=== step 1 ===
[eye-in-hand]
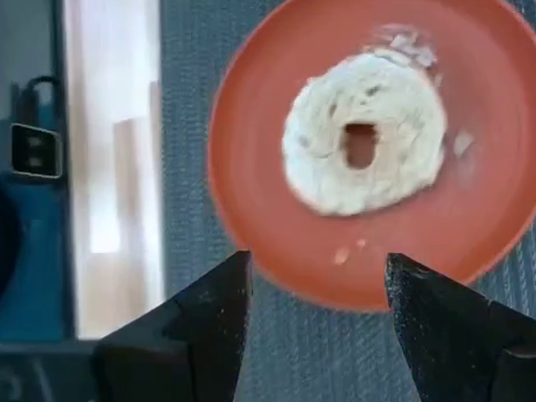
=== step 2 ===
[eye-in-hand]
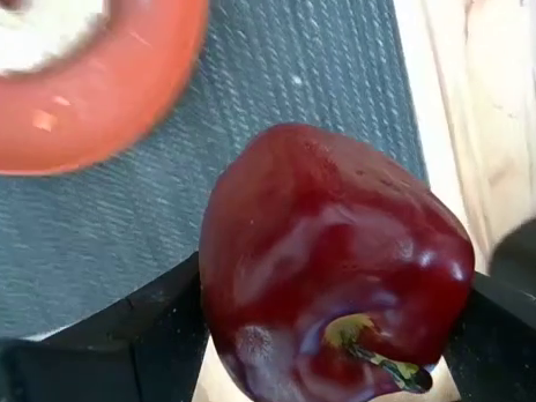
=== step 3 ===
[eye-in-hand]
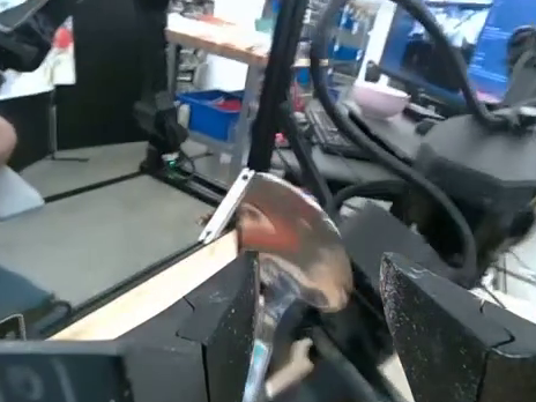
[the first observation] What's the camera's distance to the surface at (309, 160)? approximately 9.1 in
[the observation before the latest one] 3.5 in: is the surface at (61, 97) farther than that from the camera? yep
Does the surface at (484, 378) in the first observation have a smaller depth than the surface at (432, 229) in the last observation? yep
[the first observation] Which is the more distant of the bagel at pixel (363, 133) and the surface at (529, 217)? the bagel at pixel (363, 133)
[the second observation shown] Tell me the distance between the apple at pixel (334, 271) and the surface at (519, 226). approximately 9.7 in
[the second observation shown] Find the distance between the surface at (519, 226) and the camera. approximately 10.0 in
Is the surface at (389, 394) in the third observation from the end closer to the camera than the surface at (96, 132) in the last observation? yep
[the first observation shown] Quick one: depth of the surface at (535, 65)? approximately 7.4 in
